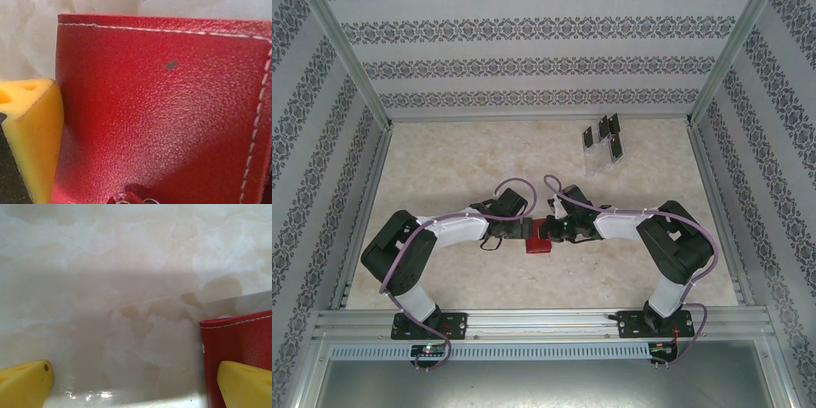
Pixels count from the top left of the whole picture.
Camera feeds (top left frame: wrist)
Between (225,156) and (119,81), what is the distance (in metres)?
0.035

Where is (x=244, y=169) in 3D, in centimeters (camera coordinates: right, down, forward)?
(2.3, 1.5, 7.1)

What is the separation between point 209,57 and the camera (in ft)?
0.239

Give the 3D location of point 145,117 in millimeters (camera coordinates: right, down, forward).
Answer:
(2, 4, 87)

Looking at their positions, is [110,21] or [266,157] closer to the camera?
[266,157]

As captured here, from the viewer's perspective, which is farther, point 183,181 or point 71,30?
point 71,30

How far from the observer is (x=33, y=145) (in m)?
0.081

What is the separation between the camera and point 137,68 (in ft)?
0.284

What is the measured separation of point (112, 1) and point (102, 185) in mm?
59

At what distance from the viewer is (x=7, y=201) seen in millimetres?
79

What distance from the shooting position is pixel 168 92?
81 mm

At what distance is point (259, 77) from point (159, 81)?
2.4cm

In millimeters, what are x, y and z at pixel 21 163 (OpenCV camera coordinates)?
(-29, 15, 78)

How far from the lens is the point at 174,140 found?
82 mm

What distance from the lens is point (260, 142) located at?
0.226 ft

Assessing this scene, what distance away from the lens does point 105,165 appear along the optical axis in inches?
3.92

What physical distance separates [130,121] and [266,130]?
1.42 inches

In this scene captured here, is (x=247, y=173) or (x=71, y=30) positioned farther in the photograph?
(x=71, y=30)

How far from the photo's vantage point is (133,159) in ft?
0.301

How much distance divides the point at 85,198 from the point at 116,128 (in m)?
0.030

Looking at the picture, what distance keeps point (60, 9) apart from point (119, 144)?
0.192ft
